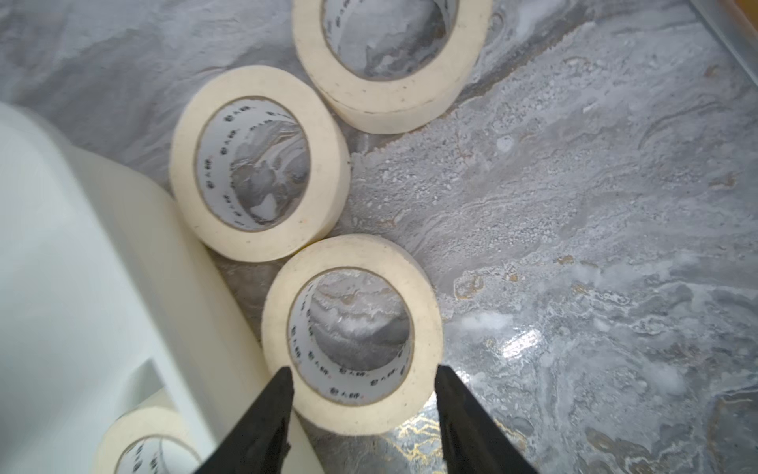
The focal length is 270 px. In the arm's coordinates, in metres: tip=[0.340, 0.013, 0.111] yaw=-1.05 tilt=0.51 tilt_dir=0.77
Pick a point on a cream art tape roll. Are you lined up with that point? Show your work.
Cream art tape roll: pixel (353, 402)
Where the gripper would land: (387, 310)
Error right in the image ≈ -0.019 m
Error up in the image ≈ -0.045 m
Image right, in the arm's axes = (cos(yaw), sin(yaw)) = (cos(-1.05), sin(-1.05)) = (0.498, -0.867)
Image up, in the arm's axes = (-sin(yaw), cos(yaw)) = (0.867, 0.498)
Move = error right × image right + error up × image up = -0.019 × (0.498, -0.867) + (-0.045) × (0.867, 0.498) = (-0.048, -0.006) m
Target = tip + move = (0.340, 0.013) + (-0.048, -0.006) = (0.292, 0.007) m
Distance to move = √((-0.048)² + (-0.006)²) = 0.048 m
Lined up (within 0.02 m)? 0.048 ≥ 0.02, so no
